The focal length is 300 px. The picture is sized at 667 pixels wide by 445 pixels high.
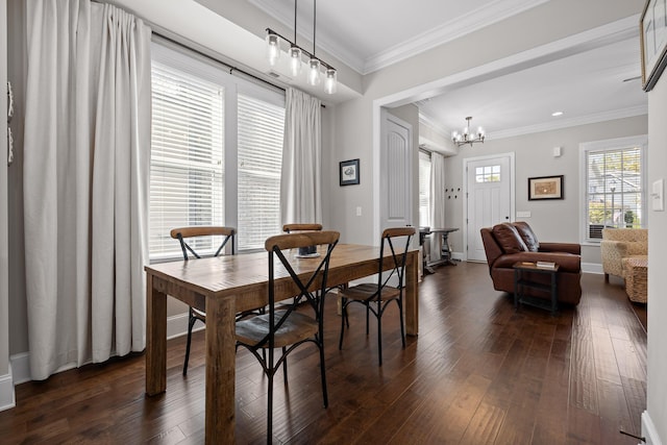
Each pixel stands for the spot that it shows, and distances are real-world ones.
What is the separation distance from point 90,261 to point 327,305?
219cm

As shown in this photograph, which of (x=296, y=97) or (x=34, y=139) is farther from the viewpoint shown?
(x=296, y=97)

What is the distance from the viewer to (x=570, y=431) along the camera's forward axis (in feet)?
4.55

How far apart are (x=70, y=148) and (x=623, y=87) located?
6.52 m

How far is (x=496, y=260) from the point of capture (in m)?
3.72

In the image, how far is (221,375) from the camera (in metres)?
1.21

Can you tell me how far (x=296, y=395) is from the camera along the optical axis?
66.2 inches

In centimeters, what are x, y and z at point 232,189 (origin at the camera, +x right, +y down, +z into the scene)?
(-103, -34, 306)

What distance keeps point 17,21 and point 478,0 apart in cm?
348

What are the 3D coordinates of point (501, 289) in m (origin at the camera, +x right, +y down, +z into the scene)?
(2.07, 0.82, 3.67)

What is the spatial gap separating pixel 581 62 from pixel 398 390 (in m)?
4.31

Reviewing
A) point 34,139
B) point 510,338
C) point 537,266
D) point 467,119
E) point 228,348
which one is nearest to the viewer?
point 228,348

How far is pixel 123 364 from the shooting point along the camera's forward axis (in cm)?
209

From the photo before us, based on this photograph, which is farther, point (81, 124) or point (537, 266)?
point (537, 266)

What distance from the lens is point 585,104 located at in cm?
493

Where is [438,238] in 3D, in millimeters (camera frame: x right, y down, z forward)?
(2308, 345, 6559)

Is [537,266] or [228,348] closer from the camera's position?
[228,348]

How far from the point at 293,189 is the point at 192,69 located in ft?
5.00

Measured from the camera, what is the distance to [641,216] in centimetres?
502

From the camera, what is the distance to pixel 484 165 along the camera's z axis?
6629mm

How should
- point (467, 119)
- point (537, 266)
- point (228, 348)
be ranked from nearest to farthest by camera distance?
point (228, 348) < point (537, 266) < point (467, 119)

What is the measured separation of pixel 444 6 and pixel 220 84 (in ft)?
7.43

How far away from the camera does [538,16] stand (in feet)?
8.48
